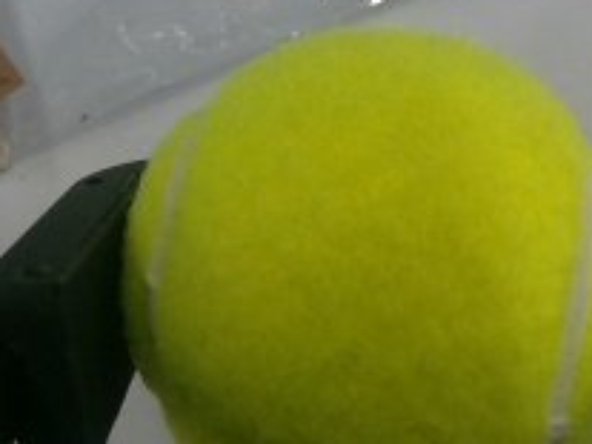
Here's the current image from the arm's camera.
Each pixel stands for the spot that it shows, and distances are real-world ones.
Prompt: How much is the distance from pixel (433, 416) to pixel (298, 382)?
Response: 1.4 cm

Prompt: depth of pixel (110, 230)
Options: 8.5 cm | 12.0 cm
Response: 8.5 cm

Prompt: Tell me how far into the scene pixel (333, 250) sits, measured from the camera.
Options: 6.7 cm | 12.1 cm
Response: 6.7 cm

Prompt: what depth is pixel (287, 339) at
Options: 10.2 cm | 6.6 cm
Response: 6.6 cm

